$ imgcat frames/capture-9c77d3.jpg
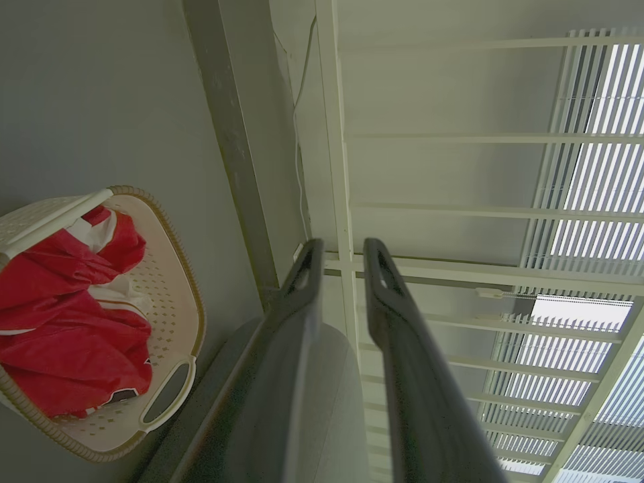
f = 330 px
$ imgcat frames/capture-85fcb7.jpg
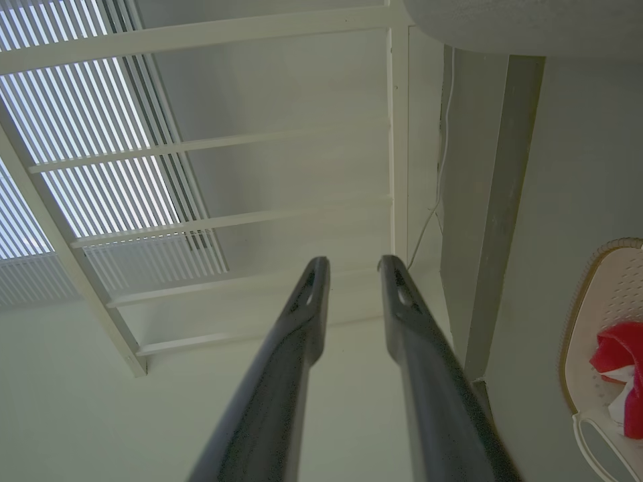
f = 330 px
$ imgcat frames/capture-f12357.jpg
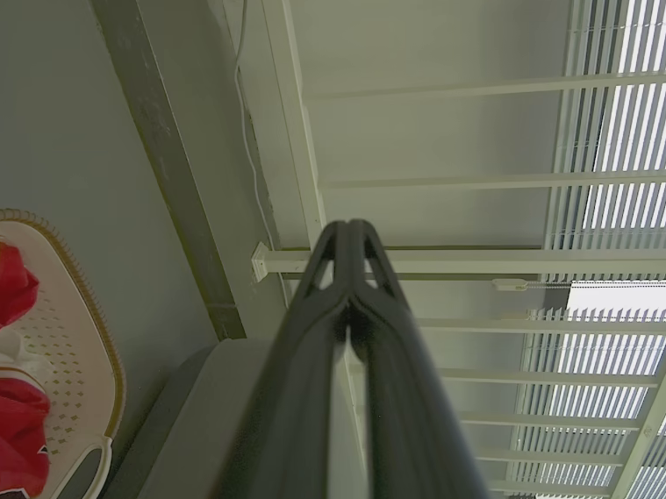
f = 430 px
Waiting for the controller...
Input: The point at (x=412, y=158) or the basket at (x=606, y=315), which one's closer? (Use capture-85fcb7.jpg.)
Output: basket at (x=606, y=315)
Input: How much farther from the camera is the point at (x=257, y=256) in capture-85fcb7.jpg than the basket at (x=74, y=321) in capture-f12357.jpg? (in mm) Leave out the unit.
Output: 658
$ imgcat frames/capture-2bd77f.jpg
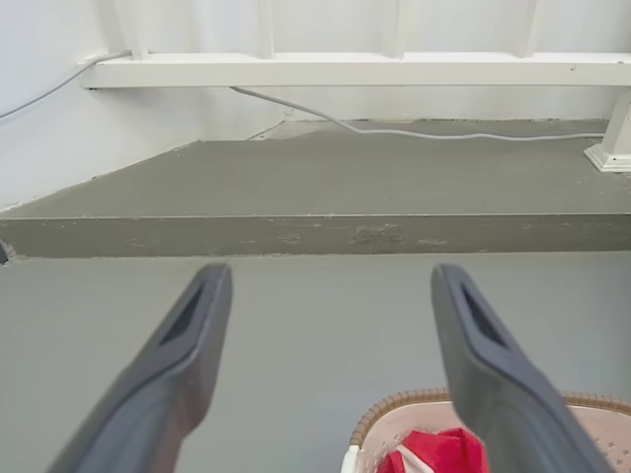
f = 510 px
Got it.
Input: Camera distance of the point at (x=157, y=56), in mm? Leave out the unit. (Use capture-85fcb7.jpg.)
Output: 759
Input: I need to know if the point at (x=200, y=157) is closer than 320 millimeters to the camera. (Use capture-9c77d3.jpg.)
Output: no
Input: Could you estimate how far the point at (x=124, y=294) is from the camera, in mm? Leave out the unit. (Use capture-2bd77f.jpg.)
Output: 727
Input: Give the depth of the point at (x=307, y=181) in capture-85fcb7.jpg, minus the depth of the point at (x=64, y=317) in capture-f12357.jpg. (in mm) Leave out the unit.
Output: 558
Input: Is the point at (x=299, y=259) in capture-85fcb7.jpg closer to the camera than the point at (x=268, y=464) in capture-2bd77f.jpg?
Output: no
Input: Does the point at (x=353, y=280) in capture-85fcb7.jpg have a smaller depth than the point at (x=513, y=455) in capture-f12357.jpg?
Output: yes
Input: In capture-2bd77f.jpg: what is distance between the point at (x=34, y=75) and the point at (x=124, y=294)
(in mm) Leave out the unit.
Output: 327
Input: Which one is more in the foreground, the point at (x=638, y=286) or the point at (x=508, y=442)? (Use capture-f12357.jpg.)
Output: point at (x=638, y=286)
